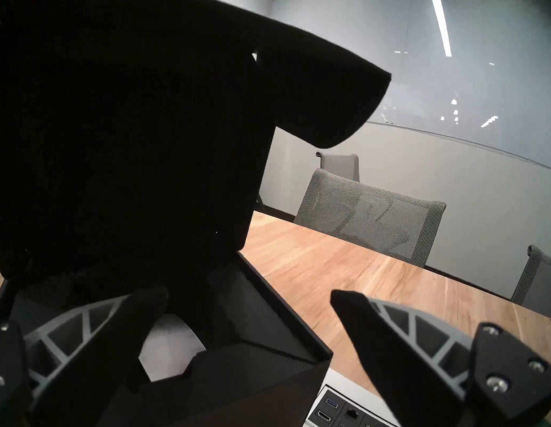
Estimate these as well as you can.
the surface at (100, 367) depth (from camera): 6.0 cm.
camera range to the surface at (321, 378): 17.6 cm.
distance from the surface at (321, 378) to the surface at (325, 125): 17.8 cm.
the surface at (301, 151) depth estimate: 278.5 cm.
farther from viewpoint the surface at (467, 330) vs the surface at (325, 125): The surface at (467, 330).
